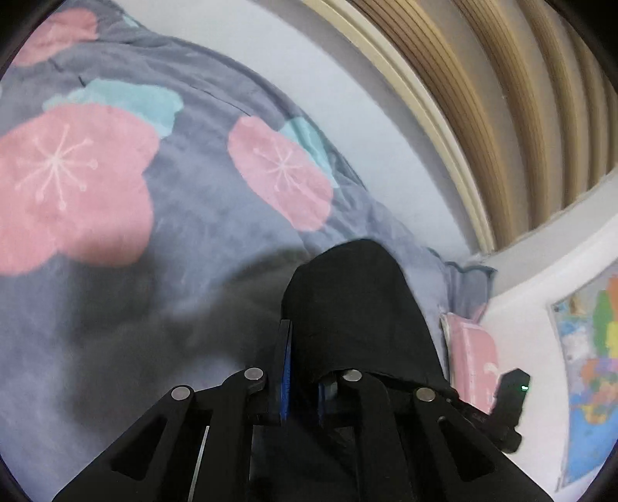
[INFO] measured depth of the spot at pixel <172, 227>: 19.7 cm
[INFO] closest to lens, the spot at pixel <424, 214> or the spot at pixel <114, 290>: the spot at pixel <114, 290>
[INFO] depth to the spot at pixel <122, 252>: 15.2 cm
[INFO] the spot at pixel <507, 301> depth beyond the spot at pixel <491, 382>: 17.2 cm
